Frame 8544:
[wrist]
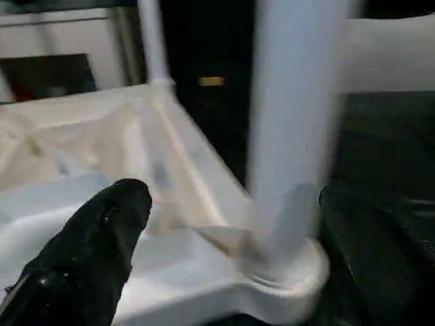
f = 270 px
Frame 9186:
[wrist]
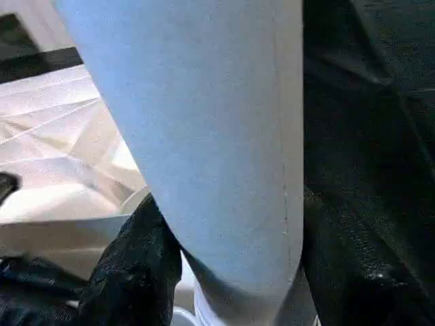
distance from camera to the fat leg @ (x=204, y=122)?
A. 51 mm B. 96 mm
A
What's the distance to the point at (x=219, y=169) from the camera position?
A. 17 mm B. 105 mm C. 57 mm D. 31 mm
C
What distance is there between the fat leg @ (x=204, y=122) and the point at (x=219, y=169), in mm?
11 mm
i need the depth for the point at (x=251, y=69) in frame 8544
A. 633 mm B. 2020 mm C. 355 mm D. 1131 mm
A
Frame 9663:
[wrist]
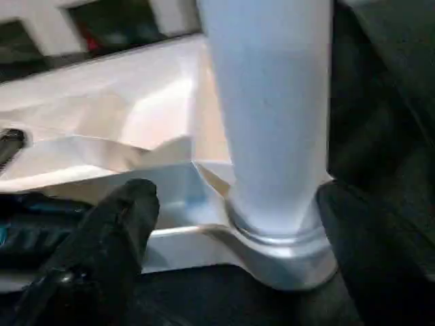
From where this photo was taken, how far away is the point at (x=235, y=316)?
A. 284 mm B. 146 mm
B
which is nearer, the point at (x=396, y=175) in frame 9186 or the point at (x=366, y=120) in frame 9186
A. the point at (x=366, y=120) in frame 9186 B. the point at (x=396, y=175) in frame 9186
B
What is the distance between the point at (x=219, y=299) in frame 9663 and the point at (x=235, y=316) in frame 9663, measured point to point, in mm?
13 mm
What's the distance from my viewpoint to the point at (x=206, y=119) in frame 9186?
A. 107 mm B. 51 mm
B
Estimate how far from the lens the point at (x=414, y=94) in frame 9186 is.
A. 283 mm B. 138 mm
A
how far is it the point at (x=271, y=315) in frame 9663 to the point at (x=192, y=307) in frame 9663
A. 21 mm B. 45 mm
B
